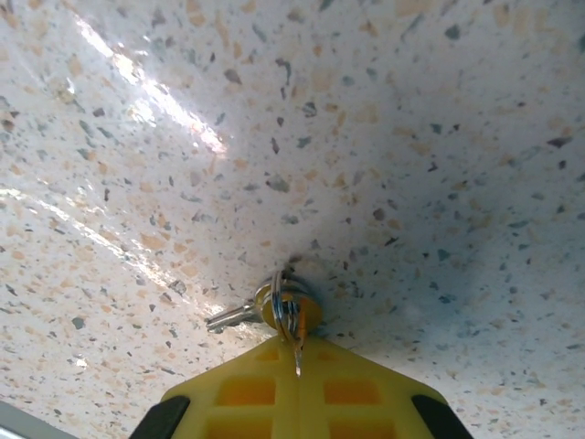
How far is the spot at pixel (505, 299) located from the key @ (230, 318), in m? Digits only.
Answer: 0.064
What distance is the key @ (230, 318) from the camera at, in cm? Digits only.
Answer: 9.0
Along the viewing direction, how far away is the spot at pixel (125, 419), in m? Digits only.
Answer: 0.124
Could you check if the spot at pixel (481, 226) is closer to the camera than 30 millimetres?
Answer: No.
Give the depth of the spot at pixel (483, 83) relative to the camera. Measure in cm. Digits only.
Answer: 5.6
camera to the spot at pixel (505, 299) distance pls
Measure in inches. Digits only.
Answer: 3.1
